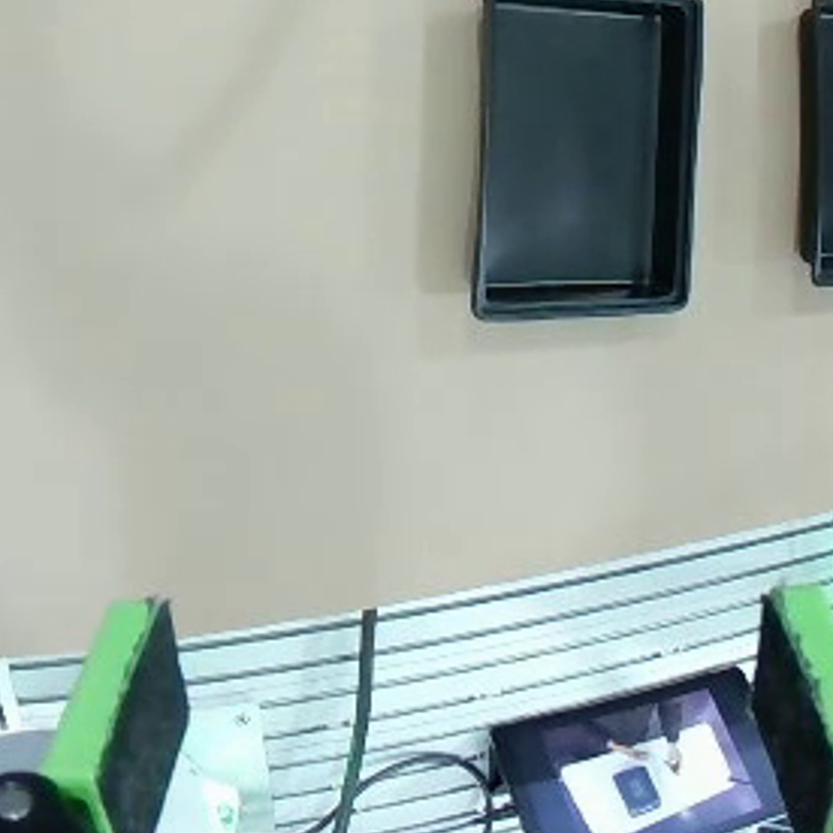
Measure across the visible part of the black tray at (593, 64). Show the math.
Physical span: about 12.5 cm
Opposite edges: (485, 145), (693, 152)
Span in pixels = sqrt((693 - 485)^2 + (152 - 145)^2) = 208 px
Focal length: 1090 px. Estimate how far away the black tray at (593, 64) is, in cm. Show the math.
Depth = focal length * physical span / span in pixels = 1090 * 12.5 / 208 = 65.5 cm
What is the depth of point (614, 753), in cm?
84.7
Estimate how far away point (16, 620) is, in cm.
56.0
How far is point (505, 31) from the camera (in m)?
0.602
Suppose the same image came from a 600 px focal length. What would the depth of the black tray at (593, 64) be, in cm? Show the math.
Depth = focal length * physical span / span in pixels = 600 * 12.5 / 208 = 36.1 cm
